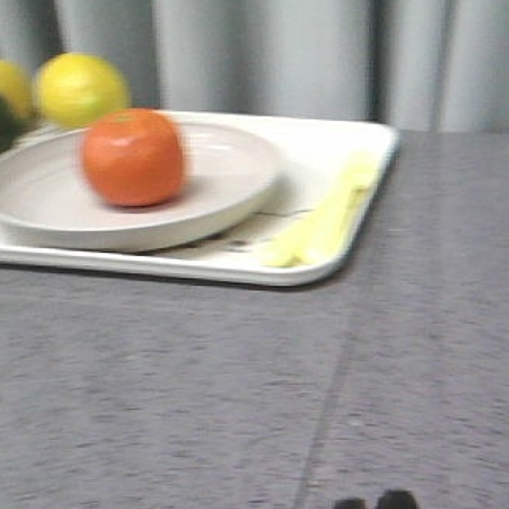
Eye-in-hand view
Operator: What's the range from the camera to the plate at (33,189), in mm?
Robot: 549 mm
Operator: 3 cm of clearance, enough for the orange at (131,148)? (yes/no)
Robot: No
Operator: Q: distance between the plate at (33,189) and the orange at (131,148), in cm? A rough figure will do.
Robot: 11 cm
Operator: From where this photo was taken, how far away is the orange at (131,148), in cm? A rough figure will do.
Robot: 49 cm
